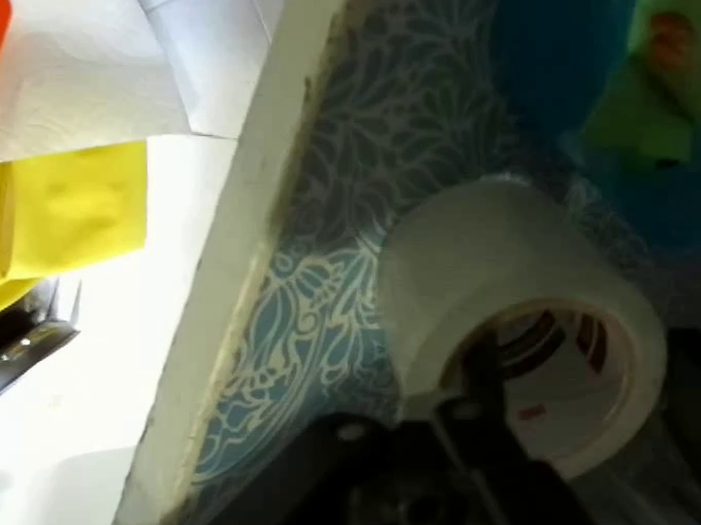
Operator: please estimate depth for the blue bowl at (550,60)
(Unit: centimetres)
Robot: Approximately 16.0 centimetres.
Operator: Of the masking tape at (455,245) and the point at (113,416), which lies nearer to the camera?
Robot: I'd say the masking tape at (455,245).
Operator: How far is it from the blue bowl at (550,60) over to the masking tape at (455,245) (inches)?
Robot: My estimate is 1.8 inches.
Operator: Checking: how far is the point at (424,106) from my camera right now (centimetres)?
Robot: Around 17.7 centimetres.
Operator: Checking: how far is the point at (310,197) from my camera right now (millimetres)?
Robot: It's about 170 millimetres away.
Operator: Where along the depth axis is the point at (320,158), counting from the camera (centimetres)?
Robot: Around 16.7 centimetres.
